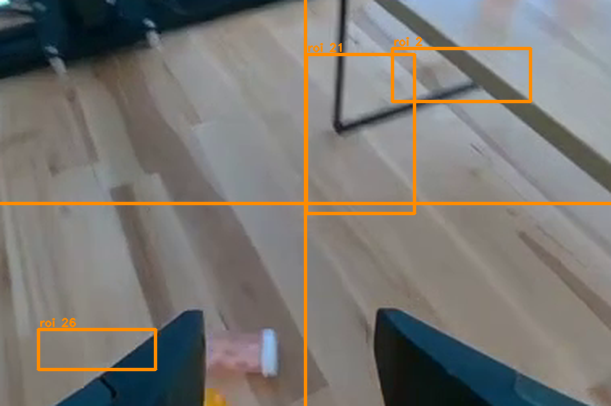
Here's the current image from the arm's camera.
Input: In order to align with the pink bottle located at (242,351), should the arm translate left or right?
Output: Left
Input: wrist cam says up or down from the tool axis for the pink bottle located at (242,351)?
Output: Down
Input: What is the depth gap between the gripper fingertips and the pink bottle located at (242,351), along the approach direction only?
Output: Roughly 0.183 meters
